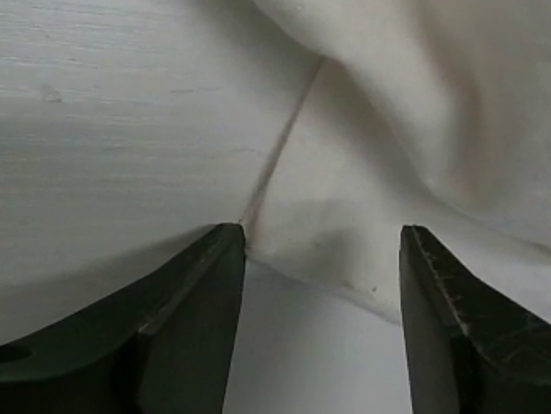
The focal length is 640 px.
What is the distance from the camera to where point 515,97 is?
129 millimetres

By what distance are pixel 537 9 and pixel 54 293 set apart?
11.2cm

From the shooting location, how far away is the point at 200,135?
14.1 centimetres

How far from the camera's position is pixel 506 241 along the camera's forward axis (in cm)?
19.5

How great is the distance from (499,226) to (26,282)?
10.8 cm

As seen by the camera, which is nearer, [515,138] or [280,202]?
[515,138]

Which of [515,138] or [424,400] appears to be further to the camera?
[515,138]

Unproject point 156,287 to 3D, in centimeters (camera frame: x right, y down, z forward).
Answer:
(-1.9, 1.3, 10.6)

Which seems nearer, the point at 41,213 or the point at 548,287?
the point at 41,213

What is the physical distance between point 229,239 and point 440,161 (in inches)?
2.01

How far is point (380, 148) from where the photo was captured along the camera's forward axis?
16.2 centimetres

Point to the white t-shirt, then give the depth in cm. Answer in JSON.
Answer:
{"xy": [550, 30], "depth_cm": 11.7}

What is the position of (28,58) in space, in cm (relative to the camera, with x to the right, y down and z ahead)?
(-4.5, -2.8, 12.1)

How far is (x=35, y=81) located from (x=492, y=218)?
104 mm

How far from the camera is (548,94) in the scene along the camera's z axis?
124mm

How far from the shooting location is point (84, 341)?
3.31 inches

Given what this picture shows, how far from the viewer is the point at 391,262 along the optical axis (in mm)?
175

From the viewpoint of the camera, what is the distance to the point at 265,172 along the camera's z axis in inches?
5.99
